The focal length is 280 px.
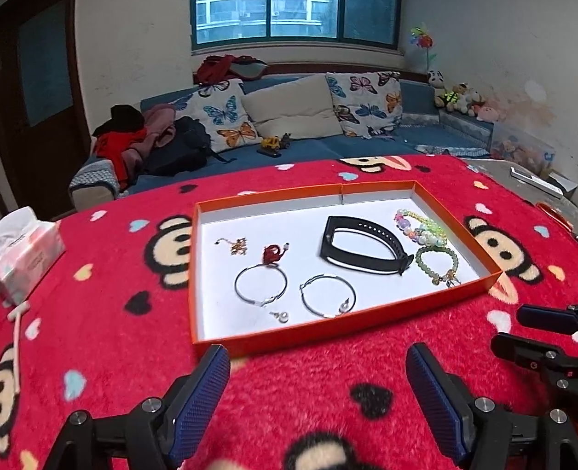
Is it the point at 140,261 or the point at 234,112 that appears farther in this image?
the point at 234,112

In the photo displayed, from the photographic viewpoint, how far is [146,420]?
0.065 meters

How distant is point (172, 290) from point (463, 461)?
0.270 m

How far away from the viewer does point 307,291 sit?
0.254 m

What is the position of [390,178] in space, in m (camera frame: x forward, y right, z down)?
(0.444, 0.165, -0.097)

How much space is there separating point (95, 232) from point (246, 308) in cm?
29.7

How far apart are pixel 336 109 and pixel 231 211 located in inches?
65.64

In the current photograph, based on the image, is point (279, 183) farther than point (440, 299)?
Yes

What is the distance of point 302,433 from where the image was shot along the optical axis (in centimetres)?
15.2

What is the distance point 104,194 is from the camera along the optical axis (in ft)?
3.384

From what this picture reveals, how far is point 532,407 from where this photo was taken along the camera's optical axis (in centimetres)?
13.4

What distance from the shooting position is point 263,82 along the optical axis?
165.9cm

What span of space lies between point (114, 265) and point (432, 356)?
0.340m

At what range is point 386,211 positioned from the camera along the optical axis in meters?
0.358

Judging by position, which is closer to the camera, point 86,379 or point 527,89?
point 86,379

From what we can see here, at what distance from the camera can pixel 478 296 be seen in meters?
0.242

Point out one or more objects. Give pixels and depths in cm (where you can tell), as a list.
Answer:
- black band (365, 247)
- red charm (274, 253): 28.3 cm
- green bead bracelet (437, 261)
- red monkey-print blanket (100, 319): 23.3 cm
- orange tray (316, 335): 20.7 cm
- tissue pack (24, 254)

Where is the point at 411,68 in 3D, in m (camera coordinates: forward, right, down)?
(2.346, 1.179, -1.755)
